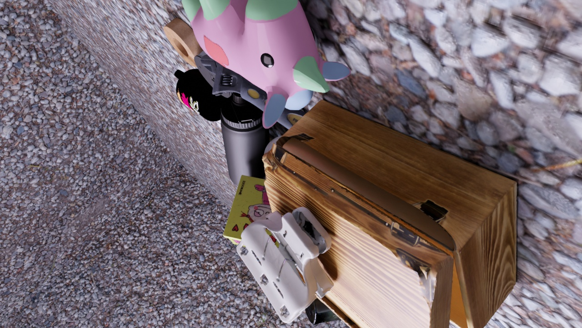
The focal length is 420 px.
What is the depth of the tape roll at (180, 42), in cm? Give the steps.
Edges: (167, 23), (196, 66)
Physical size across the line of sight ~ 9.9 cm
Apparent size = sqrt((196 - 167)**2 + (66 - 23)**2) = 52 px
Depth = focal length * physical size / apparent size = 420 * 9.9 / 52 = 80.0 cm
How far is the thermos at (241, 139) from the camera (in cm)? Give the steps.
Edges: (238, 96), (252, 176)
Physical size across the line of sight ~ 15.2 cm
Apparent size = sqrt((252 - 238)**2 + (176 - 96)**2) = 81 px
Depth = focal length * physical size / apparent size = 420 * 15.2 / 81 = 78.8 cm
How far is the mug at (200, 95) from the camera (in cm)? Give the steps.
Edges: (174, 72), (220, 118)
Physical size across the line of sight ~ 13.3 cm
Apparent size = sqrt((220 - 174)**2 + (118 - 72)**2) = 65 px
Depth = focal length * physical size / apparent size = 420 * 13.3 / 65 = 85.9 cm
